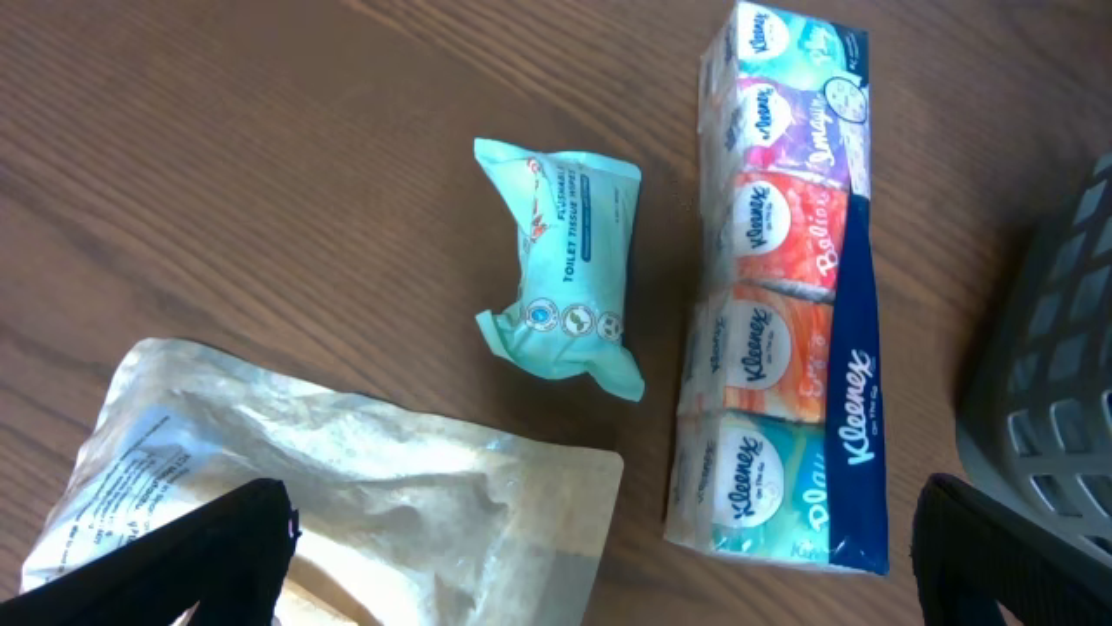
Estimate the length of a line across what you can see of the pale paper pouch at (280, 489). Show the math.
Real size ≈ 20.9 cm
Endpoints: (77, 462), (604, 532)
Apparent size = √((604 − 77)² + (532 − 462)²) = 532 px
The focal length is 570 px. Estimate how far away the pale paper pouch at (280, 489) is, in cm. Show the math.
Depth = focal length × real size / apparent size = 570 × 20.9 / 532 = 22.4 cm
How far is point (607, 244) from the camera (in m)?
0.253
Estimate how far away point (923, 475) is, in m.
0.272
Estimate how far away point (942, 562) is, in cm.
8.5
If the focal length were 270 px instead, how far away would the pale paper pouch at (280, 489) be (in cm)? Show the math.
Depth = focal length × real size / apparent size = 270 × 20.9 / 532 = 10.6 cm
